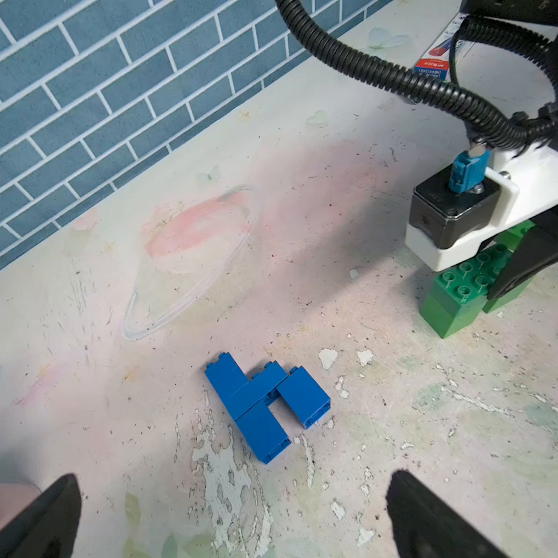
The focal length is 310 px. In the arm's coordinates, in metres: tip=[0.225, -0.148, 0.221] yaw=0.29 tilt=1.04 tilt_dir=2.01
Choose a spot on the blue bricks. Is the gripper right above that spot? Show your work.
Blue bricks: at (259, 430)
Going straight down, the gripper lands at: (295, 495)
Error right in the picture ≈ -0.024 m
Error up in the picture ≈ 0.046 m
Picture right, in the arm's axes = (cos(yaw), sin(yaw)) = (cos(0.29), sin(0.29)) = (0.958, 0.286)
Picture up, in the arm's axes = (-sin(yaw), cos(yaw)) = (-0.286, 0.958)
Move = error right * picture right + error up * picture up = -0.024 * (0.958, 0.286) + 0.046 * (-0.286, 0.958) = (-0.036, 0.037) m
New position = tip + move = (0.225, -0.148) + (-0.036, 0.037) = (0.189, -0.111) m
Length of the move = sqrt((-0.036)^2 + 0.037^2) = 0.052 m
Lined up (within 0.02 m)? 0.052 >= 0.02, so no
